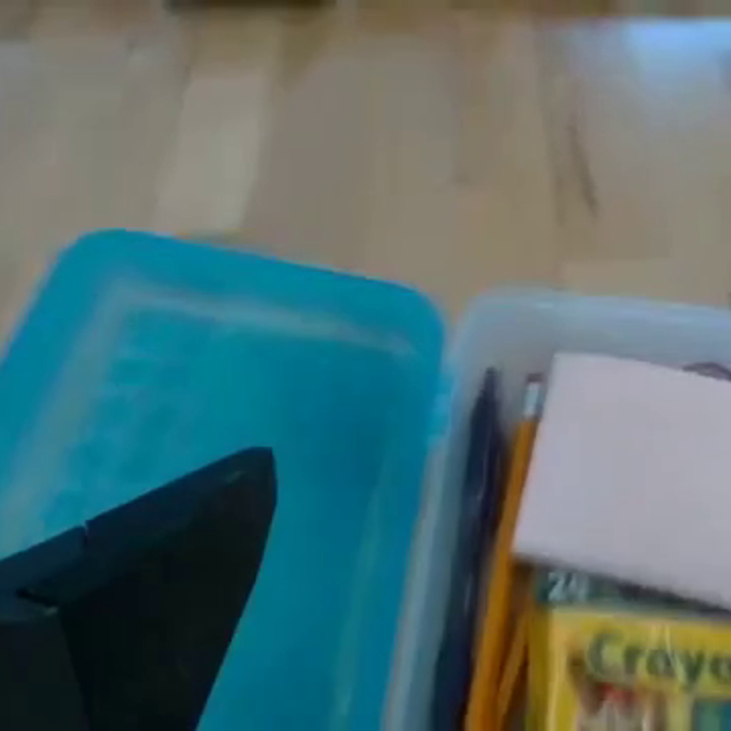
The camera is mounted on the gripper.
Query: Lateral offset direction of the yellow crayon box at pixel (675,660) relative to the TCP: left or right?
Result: Looks like right.
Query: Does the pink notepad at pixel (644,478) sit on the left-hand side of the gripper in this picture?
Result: No.
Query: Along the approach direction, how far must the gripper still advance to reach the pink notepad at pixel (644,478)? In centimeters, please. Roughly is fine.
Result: About 8cm, forward only.
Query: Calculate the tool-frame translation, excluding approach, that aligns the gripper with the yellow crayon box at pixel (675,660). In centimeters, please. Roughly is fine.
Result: You'd move 4cm right and 6cm down.
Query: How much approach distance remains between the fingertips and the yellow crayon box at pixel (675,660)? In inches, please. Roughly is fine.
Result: Approx. 1in.
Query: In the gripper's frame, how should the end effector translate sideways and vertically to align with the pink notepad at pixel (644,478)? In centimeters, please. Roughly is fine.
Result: Shift 5cm right and 4cm down.
